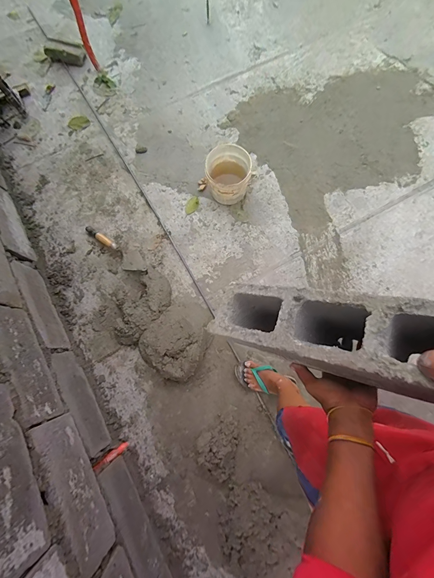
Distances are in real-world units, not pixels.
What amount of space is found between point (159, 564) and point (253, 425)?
0.58m

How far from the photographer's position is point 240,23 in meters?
1.80

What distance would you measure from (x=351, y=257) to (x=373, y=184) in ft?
1.40

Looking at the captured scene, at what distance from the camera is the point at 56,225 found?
1.39m

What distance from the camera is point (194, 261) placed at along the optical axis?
131.7cm

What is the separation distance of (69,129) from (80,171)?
0.920 feet

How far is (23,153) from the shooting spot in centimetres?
150.8

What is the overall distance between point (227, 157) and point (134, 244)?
0.62 m

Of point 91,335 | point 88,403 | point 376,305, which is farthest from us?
point 91,335

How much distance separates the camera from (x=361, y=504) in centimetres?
33.2

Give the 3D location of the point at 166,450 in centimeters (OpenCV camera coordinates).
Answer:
(-21.1, 67.3, 115.8)

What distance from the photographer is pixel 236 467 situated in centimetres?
112.8

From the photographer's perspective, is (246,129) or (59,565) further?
(246,129)

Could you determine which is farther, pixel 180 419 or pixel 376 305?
pixel 180 419

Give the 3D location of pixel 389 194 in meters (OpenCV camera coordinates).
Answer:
(0.867, -0.474, 1.395)

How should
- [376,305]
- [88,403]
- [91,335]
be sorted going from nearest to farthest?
[376,305], [88,403], [91,335]

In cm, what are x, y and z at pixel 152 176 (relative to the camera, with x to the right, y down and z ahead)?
(-33.8, -58.5, 144.4)

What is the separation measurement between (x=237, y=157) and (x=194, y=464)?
4.468 feet

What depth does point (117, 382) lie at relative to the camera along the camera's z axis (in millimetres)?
1212

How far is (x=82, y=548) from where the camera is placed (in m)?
0.72

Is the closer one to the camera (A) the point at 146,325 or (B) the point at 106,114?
(A) the point at 146,325

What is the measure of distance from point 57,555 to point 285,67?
2.34 m

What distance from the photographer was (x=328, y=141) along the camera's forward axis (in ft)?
4.92
